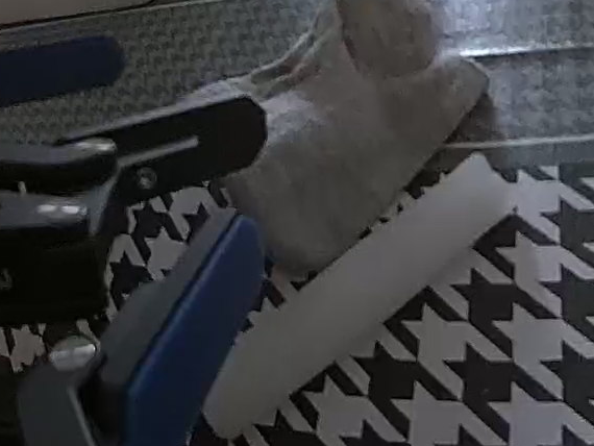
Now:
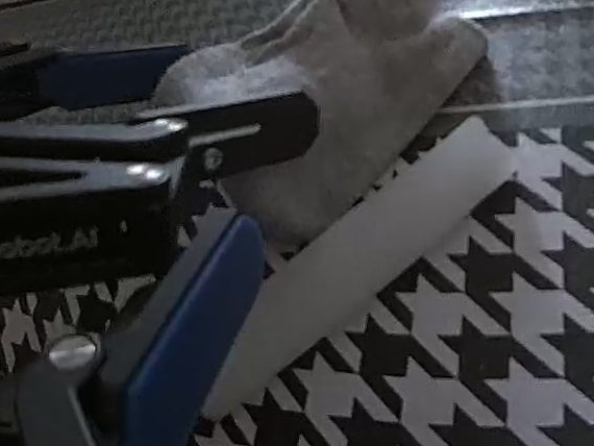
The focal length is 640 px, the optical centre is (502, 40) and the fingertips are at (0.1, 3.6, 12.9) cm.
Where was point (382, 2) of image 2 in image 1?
[387, 39]
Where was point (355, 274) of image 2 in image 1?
[363, 302]
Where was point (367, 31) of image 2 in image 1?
[372, 68]
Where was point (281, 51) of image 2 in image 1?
[290, 87]
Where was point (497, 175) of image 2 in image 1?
[498, 210]
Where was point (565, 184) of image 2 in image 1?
[562, 219]
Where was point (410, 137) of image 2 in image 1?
[414, 171]
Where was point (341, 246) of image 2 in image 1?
[349, 276]
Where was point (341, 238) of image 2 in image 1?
[349, 268]
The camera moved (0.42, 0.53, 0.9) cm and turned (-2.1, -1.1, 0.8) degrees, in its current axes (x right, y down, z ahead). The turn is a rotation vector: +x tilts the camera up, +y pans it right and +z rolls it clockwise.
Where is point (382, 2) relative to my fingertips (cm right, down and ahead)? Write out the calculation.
Same point in image 1: (387, 39)
Lens distortion: small
Corrected for the turn = (387, 39) rotated by (2.1, 1.1, -0.8) degrees = (399, 17)
Parallax in x = 399 - 382 = 17 px
Pixels from centre = 399 - 502 = -103 px
Depth = (focal length * move right - pixels from centre * move ahead) / parallax = (640 * 0.42 - (-103) * 0.9) / 17 = (268.8 - (-92.7)) / 17 = 361.5 / 17 = 21.3 cm
Right of the camera = (x - centre x) * depth / focal length = (382 - 502) * 21.3 / 640 = -4.0 cm
Down from the camera = (y - centre y) * depth / focal length = (2 - 40) * 21.3 / 640 = -1.3 cm
From the fingertips = (right, down, depth) - fingertips = (-4.0, -1.3, 21.3) - (0.1, 3.6, 12.9) = (-4.1, -4.9, 8.4) cm
Between the fingers? no
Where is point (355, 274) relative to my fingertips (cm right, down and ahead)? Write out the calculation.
Same point in image 1: (363, 302)
Lens distortion: large, but it mostly cancels out here
Corrected for the turn = (363, 302) rotated by (2.1, 1.1, -0.8) degrees = (381, 276)
Parallax in x = 381 - 355 = 26 px
Pixels from centre = 381 - 502 = -121 px
Depth = (focal length * move right - pixels from centre * move ahead) / parallax = (640 * 0.42 - (-121) * 0.9) / 26 = (268.8 - (-108.9)) / 26 = 377.7 / 26 = 14.5 cm
Right of the camera: about -3.6 cm
Down from the camera: about 5.7 cm
From the fingertips = (right, down, depth) - fingertips = (-3.6, 5.7, 14.5) - (0.1, 3.6, 12.9) = (-3.7, 2.1, 1.6) cm
Between the fingers? no
